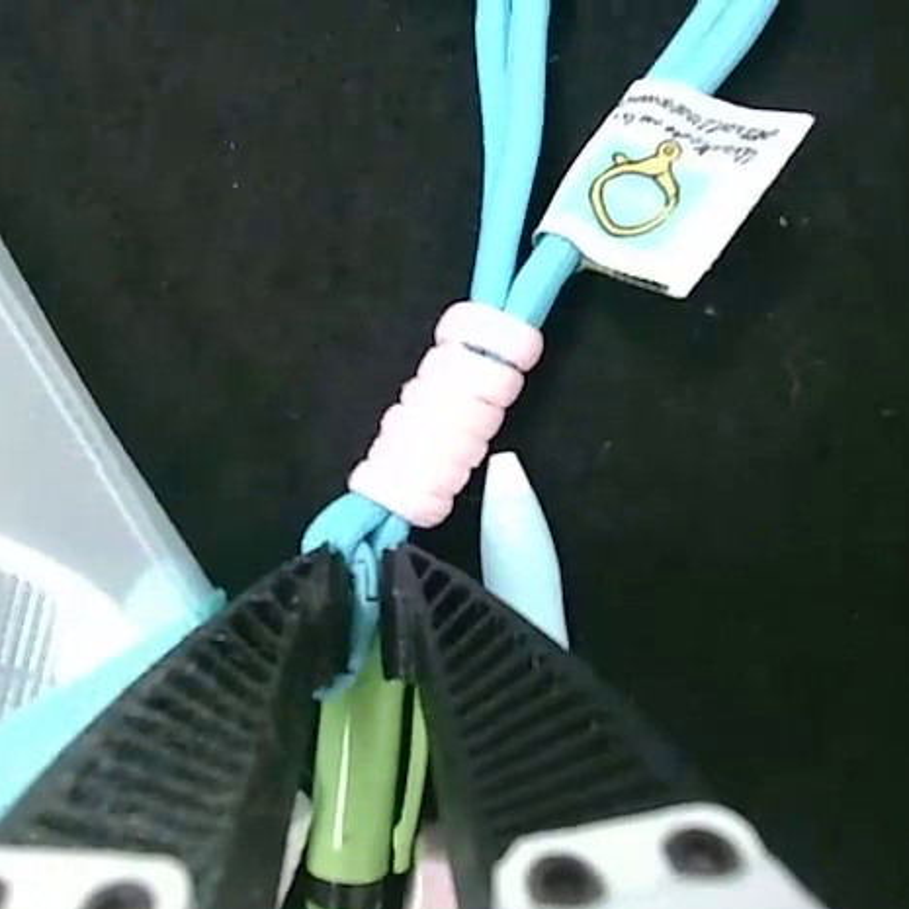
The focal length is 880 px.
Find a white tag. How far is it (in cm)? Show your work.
Position in the image: (667, 176)
Edge pixels: (603, 268), (723, 102)
Span in the image = √((723 − 603)² + (268 − 102)²) = 205 px
Actual span ≈ 3.1 cm
Depth = focal length × actual span ÷ span in the image = 880 × 3.1 ÷ 205 = 13.3 cm
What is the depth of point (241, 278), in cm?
14.0
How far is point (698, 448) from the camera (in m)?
0.138
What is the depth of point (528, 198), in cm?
13.9
